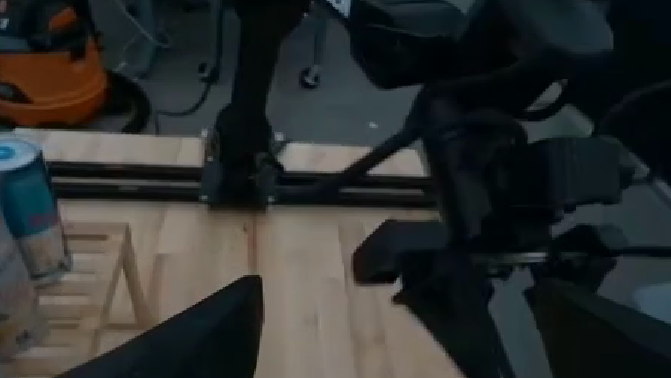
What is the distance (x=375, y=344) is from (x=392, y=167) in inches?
16.42

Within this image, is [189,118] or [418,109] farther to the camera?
[189,118]

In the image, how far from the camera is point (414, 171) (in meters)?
0.973

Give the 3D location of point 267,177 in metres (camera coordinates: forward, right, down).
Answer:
(0.837, -0.115, -0.018)

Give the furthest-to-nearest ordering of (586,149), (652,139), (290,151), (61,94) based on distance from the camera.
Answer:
(652,139), (61,94), (290,151), (586,149)

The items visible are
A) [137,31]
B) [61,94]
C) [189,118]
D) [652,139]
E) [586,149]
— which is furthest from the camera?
[137,31]

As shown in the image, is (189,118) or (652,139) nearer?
(189,118)

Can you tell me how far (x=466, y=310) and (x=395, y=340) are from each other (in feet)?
1.441

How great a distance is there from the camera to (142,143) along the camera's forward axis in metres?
0.925

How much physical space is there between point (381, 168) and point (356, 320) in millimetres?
369

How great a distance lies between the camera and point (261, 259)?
0.743 metres

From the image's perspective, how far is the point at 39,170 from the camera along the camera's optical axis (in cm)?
40.4

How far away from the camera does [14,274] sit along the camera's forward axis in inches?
14.37

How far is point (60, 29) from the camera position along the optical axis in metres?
2.105

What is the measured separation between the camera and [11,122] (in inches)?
87.70

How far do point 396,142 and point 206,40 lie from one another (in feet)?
9.242

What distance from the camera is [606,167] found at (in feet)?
0.803

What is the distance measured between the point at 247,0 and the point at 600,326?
0.519m

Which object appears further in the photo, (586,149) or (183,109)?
(183,109)

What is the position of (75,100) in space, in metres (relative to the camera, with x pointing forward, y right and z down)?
(2.227, -1.151, -0.389)

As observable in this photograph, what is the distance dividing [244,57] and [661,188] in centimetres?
284.1

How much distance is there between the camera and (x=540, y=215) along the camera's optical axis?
270mm

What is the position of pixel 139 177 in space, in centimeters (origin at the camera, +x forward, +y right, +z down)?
(84.0, -33.2, -1.8)
